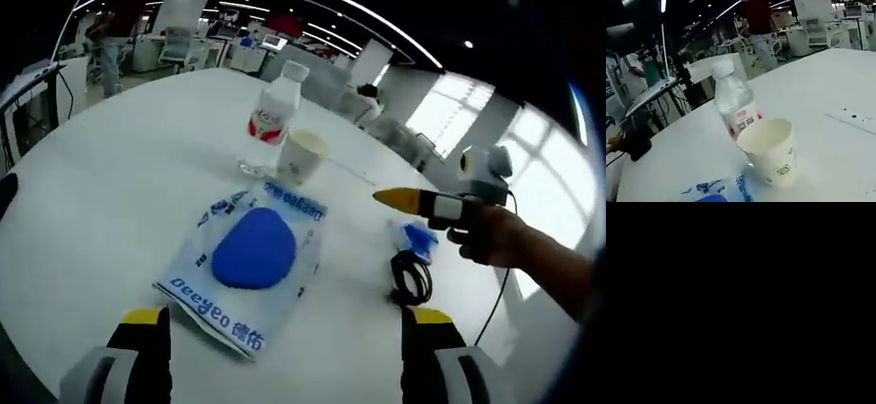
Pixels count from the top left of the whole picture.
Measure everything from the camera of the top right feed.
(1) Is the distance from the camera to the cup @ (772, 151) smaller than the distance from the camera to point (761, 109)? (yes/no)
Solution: Yes
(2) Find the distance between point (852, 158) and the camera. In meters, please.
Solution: 0.217 meters
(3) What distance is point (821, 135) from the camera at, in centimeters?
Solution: 29.5 centimeters
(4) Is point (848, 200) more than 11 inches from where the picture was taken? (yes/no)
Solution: No
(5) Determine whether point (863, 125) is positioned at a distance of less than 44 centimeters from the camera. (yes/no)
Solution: Yes
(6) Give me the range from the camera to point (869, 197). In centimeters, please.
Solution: 14.8 centimeters
